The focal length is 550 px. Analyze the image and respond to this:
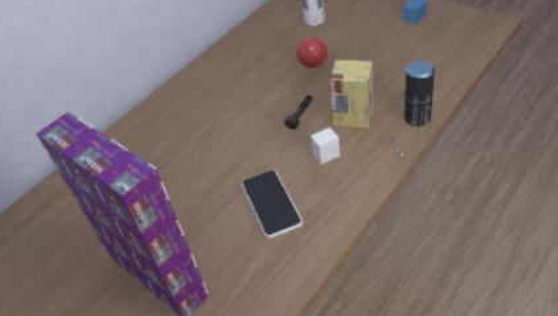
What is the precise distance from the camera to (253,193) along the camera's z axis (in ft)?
3.469

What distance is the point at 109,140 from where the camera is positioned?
74.7 centimetres

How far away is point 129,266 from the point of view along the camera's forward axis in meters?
0.933

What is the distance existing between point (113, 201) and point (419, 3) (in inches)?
38.08

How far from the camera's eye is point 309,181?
1.071m

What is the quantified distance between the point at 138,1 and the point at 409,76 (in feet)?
2.057

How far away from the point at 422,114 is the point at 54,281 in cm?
75.9

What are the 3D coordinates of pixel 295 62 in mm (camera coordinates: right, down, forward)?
(39, -232, 1343)

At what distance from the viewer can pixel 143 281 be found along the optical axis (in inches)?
36.48

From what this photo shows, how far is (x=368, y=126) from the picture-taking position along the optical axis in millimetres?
1149

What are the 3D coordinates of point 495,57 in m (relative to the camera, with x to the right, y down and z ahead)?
(0.497, -0.232, 1.279)

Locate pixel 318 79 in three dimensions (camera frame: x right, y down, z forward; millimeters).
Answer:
(92, -182, 1285)

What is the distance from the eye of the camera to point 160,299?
926 millimetres

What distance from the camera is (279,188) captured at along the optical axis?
1.058 metres

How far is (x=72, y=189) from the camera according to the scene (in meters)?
0.849
